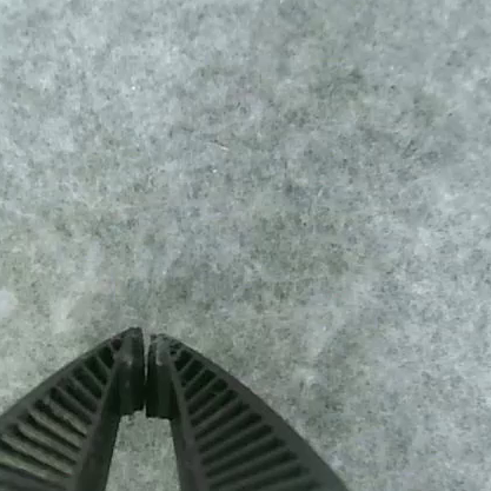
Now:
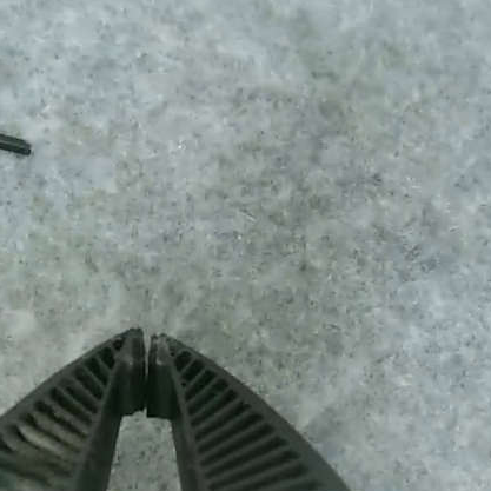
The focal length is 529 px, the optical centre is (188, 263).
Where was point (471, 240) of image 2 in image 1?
[474, 121]
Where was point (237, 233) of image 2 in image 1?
[211, 167]
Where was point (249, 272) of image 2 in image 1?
[231, 205]
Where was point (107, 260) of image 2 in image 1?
[80, 222]
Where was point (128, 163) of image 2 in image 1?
[83, 116]
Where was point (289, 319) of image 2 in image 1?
[282, 246]
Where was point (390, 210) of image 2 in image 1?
[376, 107]
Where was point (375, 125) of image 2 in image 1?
[344, 16]
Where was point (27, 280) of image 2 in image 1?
[3, 259]
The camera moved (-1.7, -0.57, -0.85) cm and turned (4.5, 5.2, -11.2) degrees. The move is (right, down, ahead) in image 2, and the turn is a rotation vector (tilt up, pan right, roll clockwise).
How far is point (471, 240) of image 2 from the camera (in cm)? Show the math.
Same point in image 1: (474, 121)
Lens distortion: small
Corrected for the turn = (474, 121) rotated by (-4.5, -5.2, 11.2) degrees = (428, 220)
Shift in x = 428 - 471 = -43 px
Pixels from centre = 428 - 188 = 240 px
Depth = (focal length * move right - pixels from centre * move ahead) / shift = (529 * (-1.7) - 240 * (-0.85)) / (-43) = (-899.3 - (-204)) / (-43) = -695.3 / (-43) = 16.2 cm
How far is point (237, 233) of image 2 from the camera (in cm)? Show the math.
Same point in image 1: (211, 167)
Lens distortion: small
Corrected for the turn = (211, 167) rotated by (-4.5, -5.2, 11.2) degrees = (177, 211)
Shift in x = 177 - 237 = -60 px
Pixels from centre = 177 - 188 = -11 px
Depth = (focal length * move right - pixels from centre * move ahead) / shift = (529 * (-1.7) - (-11) * (-0.85)) / (-60) = (-899.3 - 9.35) / (-60) = -908.65 / (-60) = 15.1 cm
